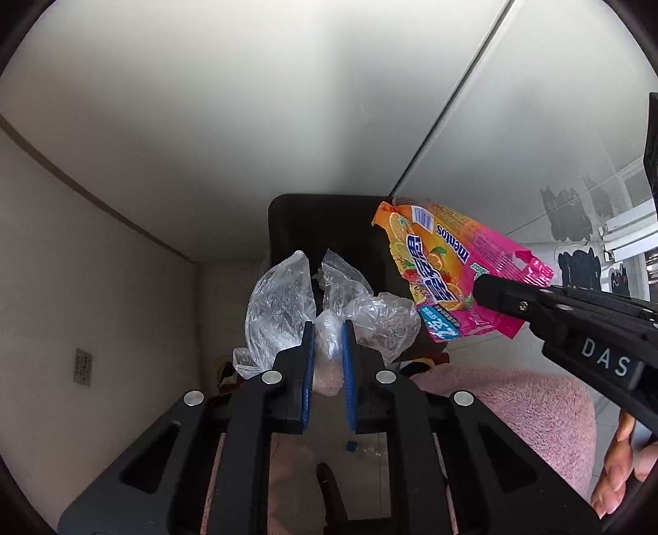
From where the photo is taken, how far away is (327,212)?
31.6cm

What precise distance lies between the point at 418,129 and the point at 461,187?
14.0 centimetres

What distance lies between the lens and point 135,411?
0.799 feet

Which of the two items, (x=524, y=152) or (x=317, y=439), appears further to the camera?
(x=317, y=439)

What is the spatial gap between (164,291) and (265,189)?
11.38 inches

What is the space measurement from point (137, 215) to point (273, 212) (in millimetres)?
197

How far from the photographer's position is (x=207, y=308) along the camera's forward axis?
545 millimetres

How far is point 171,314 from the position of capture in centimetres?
40.7

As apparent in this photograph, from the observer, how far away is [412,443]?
47 mm

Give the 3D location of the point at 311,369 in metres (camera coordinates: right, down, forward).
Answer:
(-0.006, 0.038, 0.087)

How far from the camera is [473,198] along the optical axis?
31.4 centimetres

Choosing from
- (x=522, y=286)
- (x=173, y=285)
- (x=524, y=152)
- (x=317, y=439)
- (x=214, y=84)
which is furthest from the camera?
(x=317, y=439)

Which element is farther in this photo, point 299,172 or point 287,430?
point 299,172

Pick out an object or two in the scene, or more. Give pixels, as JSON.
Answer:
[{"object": "crumpled clear plastic bag", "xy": [284, 304]}, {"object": "dark bin", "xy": [296, 222]}, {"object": "wrapper", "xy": [448, 271]}]

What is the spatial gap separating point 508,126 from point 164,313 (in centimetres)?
55.3

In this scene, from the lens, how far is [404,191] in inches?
11.54

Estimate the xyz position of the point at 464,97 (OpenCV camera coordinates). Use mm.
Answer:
(100, -125, 138)

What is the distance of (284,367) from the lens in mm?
82
